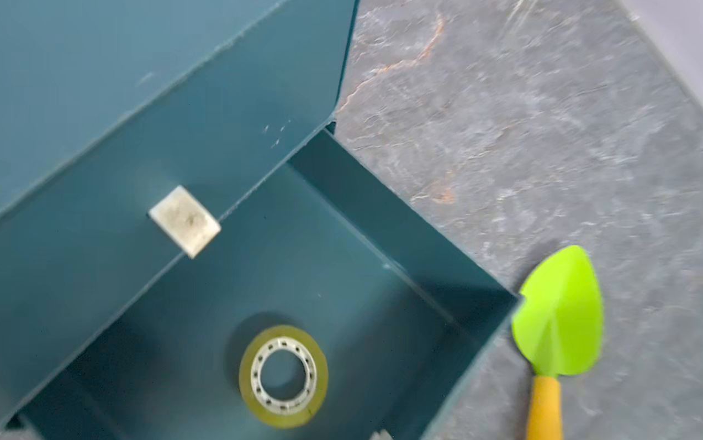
In this photo, of the point at (174, 95) and the point at (630, 258), the more distant one is the point at (630, 258).
When the point at (695, 191) and the point at (247, 46) are compared by camera distance, the farther is the point at (695, 191).
Looking through the camera, the point at (128, 239) is about 4.3 inches away.
The depth at the point at (52, 69) is 3.5 inches.
The straight-line distance between the point at (630, 258) and the point at (128, 239) is 16.3 inches.
The point at (284, 213) is at a depth of 9.4 inches.
